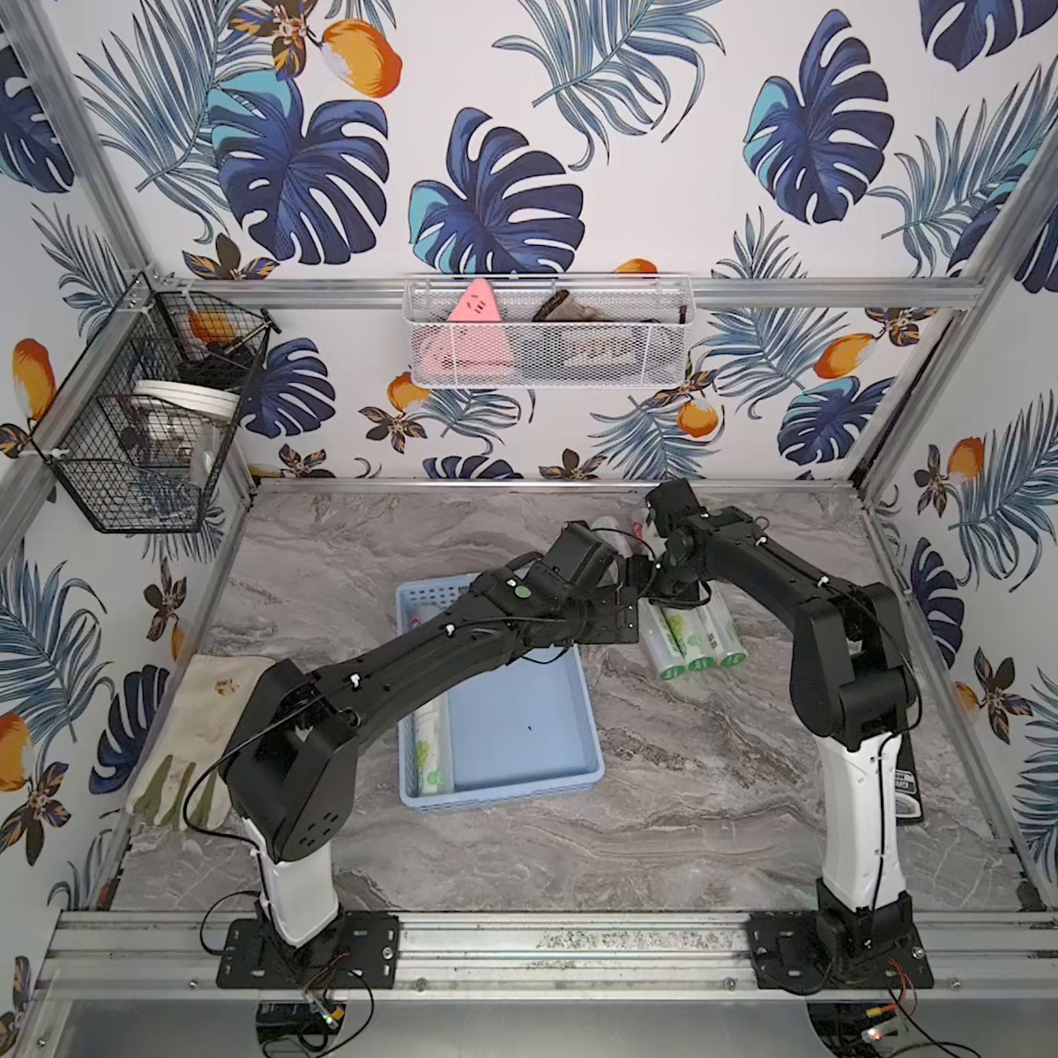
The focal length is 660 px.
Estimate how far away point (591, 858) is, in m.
0.830
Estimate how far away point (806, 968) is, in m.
0.744
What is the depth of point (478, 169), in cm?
84.9
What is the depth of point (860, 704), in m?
0.586
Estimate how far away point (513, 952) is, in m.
0.771
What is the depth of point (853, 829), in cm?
62.9
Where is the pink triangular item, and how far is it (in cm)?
(468, 347), 88.7 cm
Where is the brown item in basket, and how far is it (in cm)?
(561, 308), 92.3 cm
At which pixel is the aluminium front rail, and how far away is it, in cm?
(448, 953), 77.1 cm
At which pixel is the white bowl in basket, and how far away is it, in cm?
(185, 403), 79.6 cm
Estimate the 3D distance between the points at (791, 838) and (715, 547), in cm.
40.7
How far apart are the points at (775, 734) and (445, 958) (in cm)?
52.4
